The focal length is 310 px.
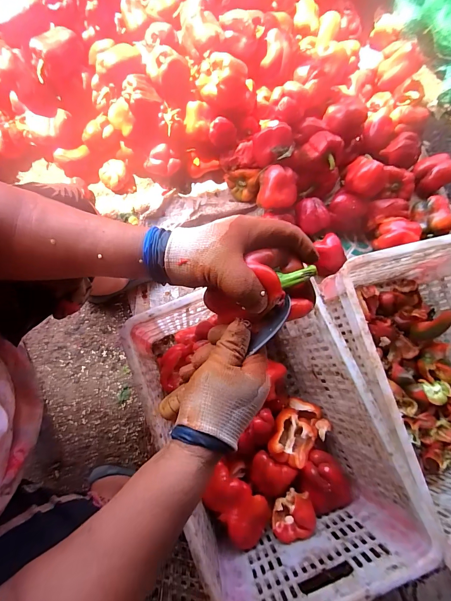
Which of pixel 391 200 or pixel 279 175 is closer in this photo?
pixel 279 175

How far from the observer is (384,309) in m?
0.845

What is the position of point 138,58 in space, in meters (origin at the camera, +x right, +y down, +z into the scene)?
(-0.218, -0.581, 0.714)

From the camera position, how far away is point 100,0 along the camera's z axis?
73.0cm

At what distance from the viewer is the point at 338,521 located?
63.8 cm

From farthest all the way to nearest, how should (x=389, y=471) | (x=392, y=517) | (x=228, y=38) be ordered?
(x=228, y=38), (x=392, y=517), (x=389, y=471)

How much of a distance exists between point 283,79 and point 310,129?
14.7 cm

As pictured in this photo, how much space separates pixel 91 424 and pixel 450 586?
90.2 centimetres

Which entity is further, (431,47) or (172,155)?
(431,47)

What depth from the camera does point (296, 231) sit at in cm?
30.7

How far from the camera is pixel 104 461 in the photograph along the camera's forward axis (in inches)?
27.75

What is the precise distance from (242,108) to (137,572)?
89.7cm

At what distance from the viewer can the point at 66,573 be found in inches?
9.14

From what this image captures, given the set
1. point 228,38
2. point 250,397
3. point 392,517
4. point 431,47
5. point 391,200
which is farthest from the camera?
point 431,47

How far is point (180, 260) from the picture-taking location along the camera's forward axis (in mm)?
286

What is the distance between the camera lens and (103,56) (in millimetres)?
688

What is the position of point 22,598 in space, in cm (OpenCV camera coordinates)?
(-16.7, 24.1, 23.1)

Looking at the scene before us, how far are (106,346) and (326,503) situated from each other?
1.998ft

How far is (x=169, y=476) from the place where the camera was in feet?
0.841

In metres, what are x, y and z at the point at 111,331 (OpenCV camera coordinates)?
(-0.311, 0.081, 0.780)

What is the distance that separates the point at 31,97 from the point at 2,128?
0.127 meters

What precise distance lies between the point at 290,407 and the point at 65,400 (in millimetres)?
545

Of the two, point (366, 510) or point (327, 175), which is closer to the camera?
point (366, 510)
